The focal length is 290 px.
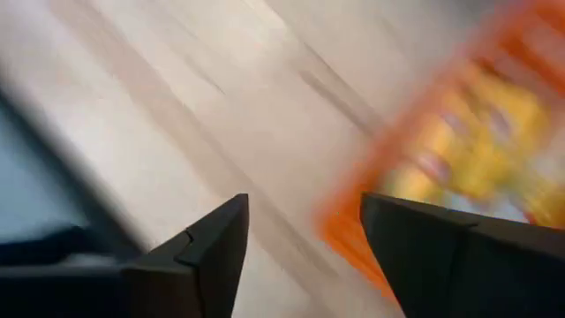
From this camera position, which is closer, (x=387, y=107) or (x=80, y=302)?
(x=80, y=302)

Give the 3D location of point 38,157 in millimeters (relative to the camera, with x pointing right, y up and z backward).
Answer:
(-187, 0, -219)

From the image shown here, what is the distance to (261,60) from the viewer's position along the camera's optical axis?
0.198 meters

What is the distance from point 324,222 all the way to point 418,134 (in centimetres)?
8.4

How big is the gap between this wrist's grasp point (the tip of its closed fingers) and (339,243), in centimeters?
9.3

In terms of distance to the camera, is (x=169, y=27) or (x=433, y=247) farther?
(x=169, y=27)

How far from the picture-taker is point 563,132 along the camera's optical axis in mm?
168

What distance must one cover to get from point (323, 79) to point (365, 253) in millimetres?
119

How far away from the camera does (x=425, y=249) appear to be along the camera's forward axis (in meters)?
0.070

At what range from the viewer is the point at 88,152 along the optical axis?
0.710 ft

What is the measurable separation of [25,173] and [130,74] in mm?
115

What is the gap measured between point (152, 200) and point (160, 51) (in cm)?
10.8

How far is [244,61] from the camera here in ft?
0.654

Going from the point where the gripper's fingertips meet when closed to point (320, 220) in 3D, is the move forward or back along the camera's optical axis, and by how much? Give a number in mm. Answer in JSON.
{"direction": "forward", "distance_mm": 84}

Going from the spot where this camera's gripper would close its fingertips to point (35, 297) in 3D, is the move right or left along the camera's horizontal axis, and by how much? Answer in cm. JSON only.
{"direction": "left", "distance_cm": 4.2}

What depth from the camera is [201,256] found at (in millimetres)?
61

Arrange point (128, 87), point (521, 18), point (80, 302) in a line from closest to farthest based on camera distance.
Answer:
point (80, 302)
point (521, 18)
point (128, 87)

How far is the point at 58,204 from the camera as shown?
0.217m

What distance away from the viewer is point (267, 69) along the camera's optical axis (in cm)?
19.7

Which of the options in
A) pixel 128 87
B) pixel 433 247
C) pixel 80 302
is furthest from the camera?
pixel 128 87

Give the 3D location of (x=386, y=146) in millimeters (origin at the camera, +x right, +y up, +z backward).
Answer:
(69, 8, -187)

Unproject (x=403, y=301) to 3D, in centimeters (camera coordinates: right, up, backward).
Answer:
(3.4, -4.1, -8.0)

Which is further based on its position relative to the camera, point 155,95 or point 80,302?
point 155,95

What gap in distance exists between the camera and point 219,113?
0.202m

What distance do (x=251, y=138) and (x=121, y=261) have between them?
132 mm

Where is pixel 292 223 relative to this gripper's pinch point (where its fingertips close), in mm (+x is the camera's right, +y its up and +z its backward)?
(-3, -26, -87)

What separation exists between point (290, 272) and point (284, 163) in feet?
0.245
